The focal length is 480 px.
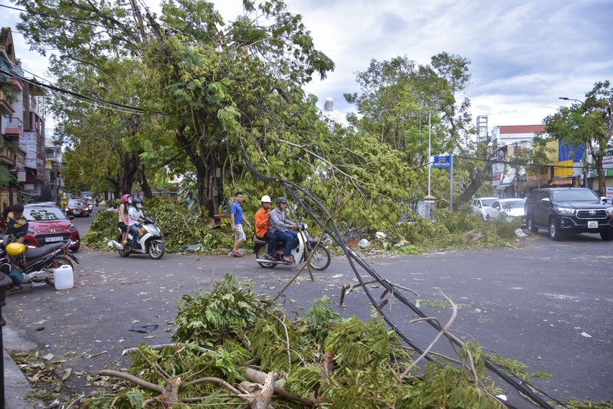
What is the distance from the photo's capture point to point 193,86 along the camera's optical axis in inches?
568

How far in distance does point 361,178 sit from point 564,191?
309 inches

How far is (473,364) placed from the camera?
294cm

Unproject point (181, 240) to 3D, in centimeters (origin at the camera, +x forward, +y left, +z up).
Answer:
(1548, 403, -118)

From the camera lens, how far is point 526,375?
433cm

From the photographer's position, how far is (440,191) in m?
23.0

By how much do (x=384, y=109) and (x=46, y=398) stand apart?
30.3 m

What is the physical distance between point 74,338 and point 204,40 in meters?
13.9

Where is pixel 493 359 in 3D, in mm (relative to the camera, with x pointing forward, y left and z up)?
(4676, -1824, -1517)

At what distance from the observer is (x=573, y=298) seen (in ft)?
24.7

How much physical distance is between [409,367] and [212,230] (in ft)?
42.4

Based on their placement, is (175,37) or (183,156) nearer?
(175,37)

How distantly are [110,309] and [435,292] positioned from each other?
5.20 metres

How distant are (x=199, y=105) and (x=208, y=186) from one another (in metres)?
3.60

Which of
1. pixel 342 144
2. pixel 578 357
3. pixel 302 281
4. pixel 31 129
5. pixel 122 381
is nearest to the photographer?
pixel 122 381

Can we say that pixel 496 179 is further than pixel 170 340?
Yes

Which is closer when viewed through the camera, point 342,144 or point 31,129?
point 342,144

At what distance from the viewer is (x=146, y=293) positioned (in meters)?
8.33

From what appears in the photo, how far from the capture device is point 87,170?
3794 cm

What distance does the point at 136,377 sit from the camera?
12.1 ft

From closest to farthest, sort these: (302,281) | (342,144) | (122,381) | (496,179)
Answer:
(122,381) < (302,281) < (342,144) < (496,179)

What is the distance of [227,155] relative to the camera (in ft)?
55.1

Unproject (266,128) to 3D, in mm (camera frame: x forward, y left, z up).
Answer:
(16078, 1352, 2563)
